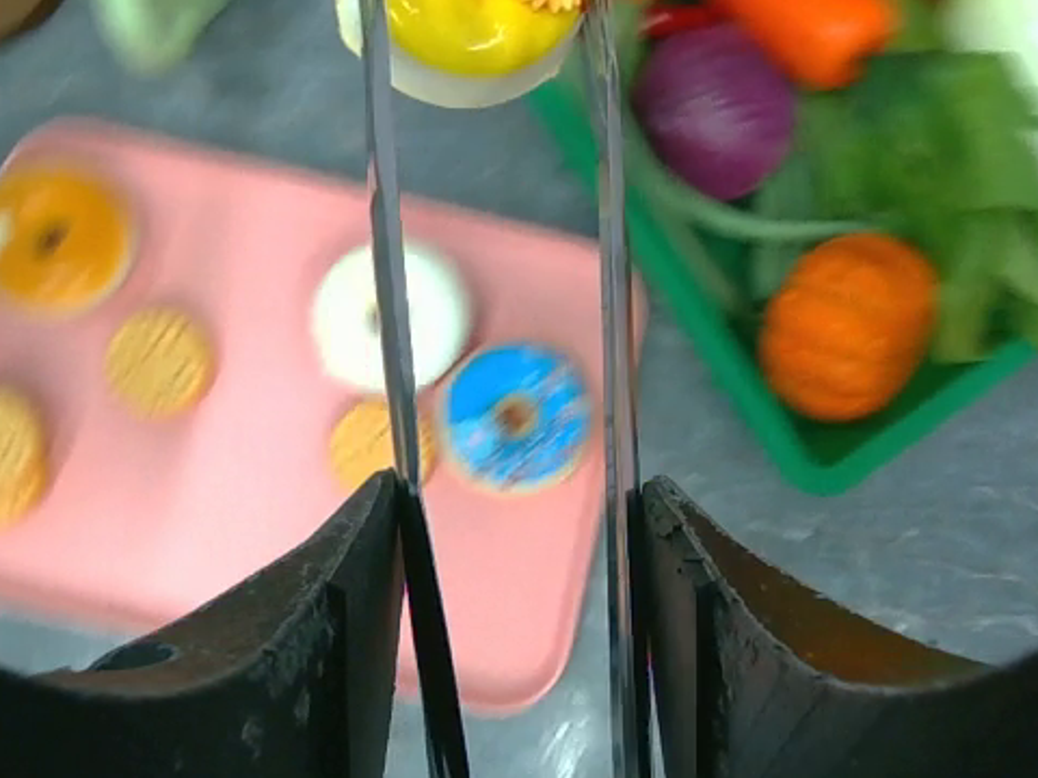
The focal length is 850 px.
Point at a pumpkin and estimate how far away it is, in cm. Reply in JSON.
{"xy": [853, 312], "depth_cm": 33.0}
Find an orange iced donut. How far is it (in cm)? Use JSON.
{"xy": [50, 240], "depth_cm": 37.1}
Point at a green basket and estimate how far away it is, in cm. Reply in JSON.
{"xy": [824, 459], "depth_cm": 34.9}
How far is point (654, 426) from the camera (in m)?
0.405
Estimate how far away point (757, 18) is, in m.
0.354
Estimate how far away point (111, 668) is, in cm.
7.1
